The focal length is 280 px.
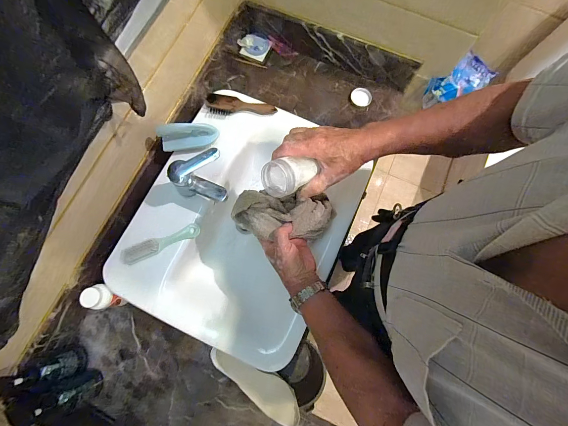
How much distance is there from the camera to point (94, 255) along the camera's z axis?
0.613 meters

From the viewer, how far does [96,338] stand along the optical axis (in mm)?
657

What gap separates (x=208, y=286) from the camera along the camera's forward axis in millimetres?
639

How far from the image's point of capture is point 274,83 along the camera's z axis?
2.630 feet

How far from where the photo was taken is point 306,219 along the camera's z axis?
513mm

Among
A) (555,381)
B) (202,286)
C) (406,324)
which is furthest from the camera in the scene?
(202,286)

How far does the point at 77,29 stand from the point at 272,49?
573mm

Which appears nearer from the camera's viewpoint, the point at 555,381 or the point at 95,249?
the point at 555,381

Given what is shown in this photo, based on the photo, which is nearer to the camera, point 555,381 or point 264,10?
point 555,381

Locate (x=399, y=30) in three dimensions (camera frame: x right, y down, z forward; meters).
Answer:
(0.275, -0.435, 0.660)

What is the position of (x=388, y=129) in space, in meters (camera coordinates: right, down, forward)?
(0.155, -0.125, 0.413)

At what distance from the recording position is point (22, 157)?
14.36 inches

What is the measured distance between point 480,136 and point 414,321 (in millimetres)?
294

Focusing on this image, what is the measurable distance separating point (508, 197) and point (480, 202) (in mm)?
27

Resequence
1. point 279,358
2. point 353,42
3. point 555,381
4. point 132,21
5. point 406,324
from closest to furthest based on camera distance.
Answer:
point 555,381, point 406,324, point 132,21, point 279,358, point 353,42

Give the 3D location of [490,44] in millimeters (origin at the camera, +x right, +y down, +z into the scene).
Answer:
(836, -682, 1123)

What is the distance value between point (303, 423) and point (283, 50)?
139.0 cm

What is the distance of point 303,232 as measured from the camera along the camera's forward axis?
52.1cm

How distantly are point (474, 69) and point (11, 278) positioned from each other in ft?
3.816

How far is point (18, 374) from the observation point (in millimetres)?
539

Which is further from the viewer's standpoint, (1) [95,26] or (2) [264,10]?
(2) [264,10]

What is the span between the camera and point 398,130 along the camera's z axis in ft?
1.339

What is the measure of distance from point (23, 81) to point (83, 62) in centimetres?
7.5
